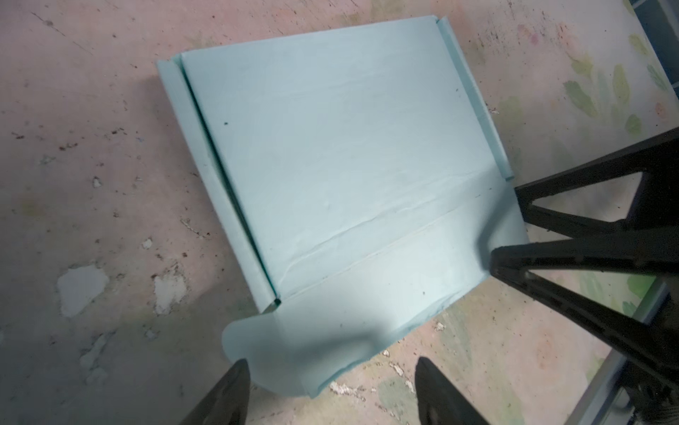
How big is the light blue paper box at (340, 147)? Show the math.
Actual size ≈ 14.5 cm
Endpoints: (314, 32), (387, 346)
Size in the image = √((387 − 314)² + (346 − 32)²) = 322 px
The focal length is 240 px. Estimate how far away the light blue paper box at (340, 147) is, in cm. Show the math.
Distance from the camera = focal length × actual size / size in the image = 240 × 14.5 / 322 = 10.8 cm
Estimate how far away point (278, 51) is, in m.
0.111
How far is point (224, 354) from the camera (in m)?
0.120
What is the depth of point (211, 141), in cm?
9.8
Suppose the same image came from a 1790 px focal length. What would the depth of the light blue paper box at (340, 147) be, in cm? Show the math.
Distance from the camera = focal length × actual size / size in the image = 1790 × 14.5 / 322 = 80.6 cm
